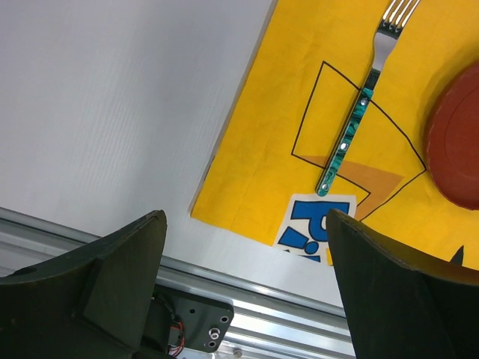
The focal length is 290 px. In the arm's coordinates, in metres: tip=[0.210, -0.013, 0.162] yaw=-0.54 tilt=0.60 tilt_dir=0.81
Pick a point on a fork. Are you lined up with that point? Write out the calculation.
Fork: pixel (397, 16)
Where the gripper would land if it went straight down: (225, 157)
Error right in the picture ≈ 0.159 m
Error up in the picture ≈ 0.128 m
Picture right, in the arm's axes = (cos(yaw), sin(yaw)) = (cos(-0.54), sin(-0.54)) = (0.858, -0.514)
Picture up, in the arm's axes = (-sin(yaw), cos(yaw)) = (0.514, 0.858)
Move = error right × picture right + error up × picture up = 0.159 × (0.858, -0.514) + 0.128 × (0.514, 0.858) = (0.202, 0.028) m
Goal = tip + move = (0.210, -0.013) + (0.202, 0.028) = (0.412, 0.015) m
Length of the move = √(0.202² + 0.028²) = 0.204 m
Lined up (within 0.02 m)? 0.204 ≥ 0.02, so no
